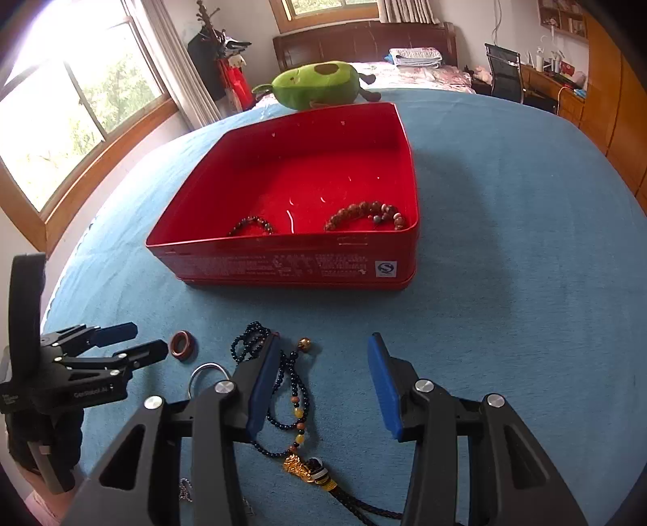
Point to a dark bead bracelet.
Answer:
(251, 225)

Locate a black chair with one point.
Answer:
(504, 69)

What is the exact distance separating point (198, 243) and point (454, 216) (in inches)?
9.40

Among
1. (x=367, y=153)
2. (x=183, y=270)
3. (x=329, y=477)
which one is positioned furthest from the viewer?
(x=367, y=153)

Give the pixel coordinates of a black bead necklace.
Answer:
(296, 389)

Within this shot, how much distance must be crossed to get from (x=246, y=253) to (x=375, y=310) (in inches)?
4.28

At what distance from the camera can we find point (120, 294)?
282 mm

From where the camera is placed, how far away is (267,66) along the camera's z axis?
1911 millimetres

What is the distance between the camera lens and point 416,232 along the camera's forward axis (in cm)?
14.6

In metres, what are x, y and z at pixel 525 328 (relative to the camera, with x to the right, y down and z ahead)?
(0.164, 0.042, 0.148)

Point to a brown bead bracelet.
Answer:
[364, 213]

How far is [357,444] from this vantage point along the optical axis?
0.461 feet

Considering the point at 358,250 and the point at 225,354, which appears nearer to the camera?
the point at 358,250

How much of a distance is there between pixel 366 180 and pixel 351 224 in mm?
75

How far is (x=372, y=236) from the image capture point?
147mm

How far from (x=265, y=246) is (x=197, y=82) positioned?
7.214 feet

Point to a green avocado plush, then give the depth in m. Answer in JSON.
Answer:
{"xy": [320, 83], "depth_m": 0.378}

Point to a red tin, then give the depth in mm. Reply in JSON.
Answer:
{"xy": [283, 263], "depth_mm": 187}

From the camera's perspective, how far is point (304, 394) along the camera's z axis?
6.49 inches

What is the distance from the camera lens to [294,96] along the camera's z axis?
0.41 m

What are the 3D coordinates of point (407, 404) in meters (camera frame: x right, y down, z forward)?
(0.027, 0.040, 0.068)

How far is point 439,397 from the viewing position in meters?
0.07

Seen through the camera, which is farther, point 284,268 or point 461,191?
point 461,191
